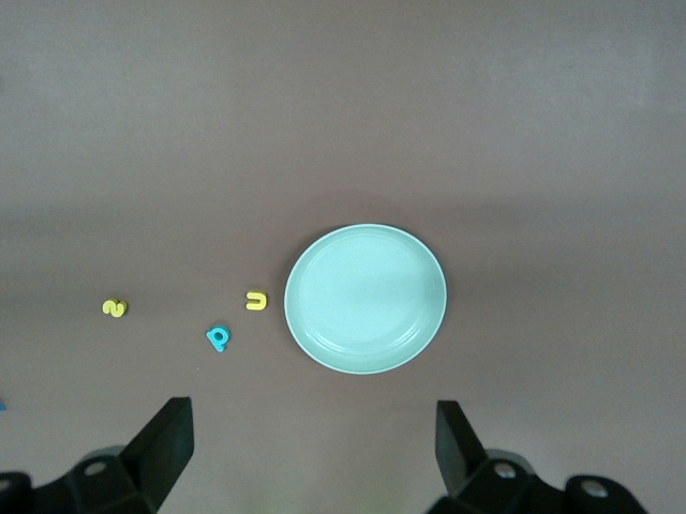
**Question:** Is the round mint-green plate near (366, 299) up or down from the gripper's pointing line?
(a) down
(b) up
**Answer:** a

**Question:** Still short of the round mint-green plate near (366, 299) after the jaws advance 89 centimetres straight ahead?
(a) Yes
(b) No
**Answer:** b

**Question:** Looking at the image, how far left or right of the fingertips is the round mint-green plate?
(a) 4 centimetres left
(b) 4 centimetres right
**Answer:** b

